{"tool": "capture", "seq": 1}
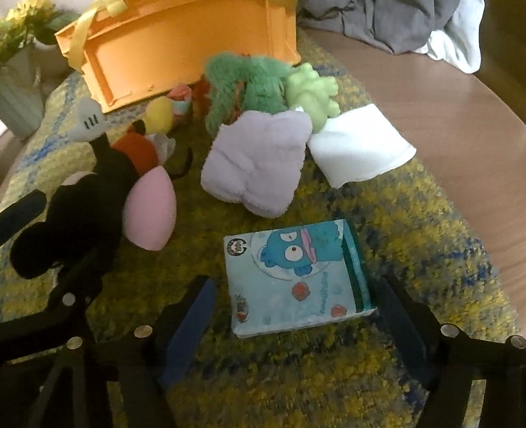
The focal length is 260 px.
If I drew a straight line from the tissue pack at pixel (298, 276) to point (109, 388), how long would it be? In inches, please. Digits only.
5.6

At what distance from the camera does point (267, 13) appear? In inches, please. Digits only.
8.9

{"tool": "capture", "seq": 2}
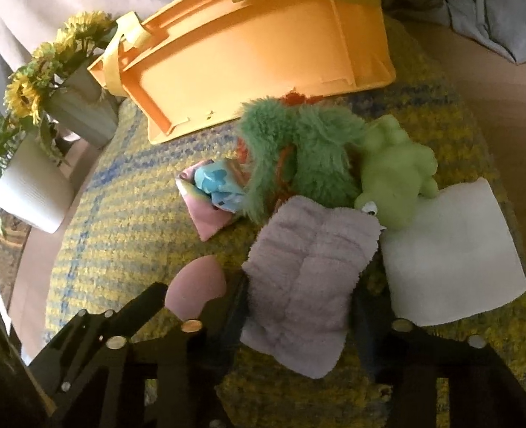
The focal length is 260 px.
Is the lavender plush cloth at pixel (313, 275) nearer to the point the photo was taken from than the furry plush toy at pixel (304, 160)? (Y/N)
Y

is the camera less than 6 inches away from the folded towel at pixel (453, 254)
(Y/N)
Y

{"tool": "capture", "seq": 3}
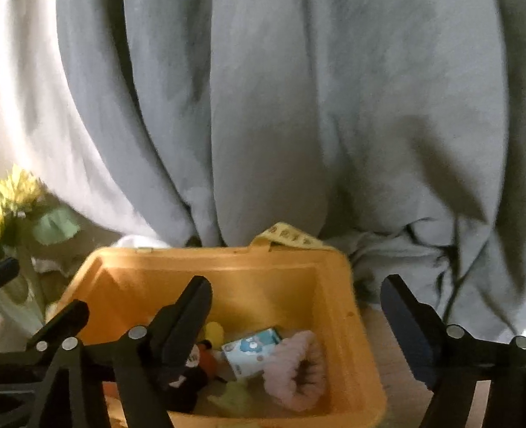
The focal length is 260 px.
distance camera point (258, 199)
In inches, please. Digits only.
11.4

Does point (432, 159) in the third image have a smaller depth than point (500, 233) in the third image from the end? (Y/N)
N

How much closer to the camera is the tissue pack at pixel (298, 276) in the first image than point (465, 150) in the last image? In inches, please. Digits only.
2.1

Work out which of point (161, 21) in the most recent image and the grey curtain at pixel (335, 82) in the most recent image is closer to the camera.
point (161, 21) in the most recent image

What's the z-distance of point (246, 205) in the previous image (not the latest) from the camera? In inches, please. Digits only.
6.2

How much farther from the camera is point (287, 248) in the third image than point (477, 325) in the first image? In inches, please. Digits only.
6.4

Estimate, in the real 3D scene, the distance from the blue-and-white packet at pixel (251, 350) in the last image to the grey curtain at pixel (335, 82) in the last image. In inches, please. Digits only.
12.5

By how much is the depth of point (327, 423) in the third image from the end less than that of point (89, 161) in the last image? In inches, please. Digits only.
10.2

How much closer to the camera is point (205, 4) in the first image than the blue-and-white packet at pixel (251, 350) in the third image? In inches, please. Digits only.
2.5

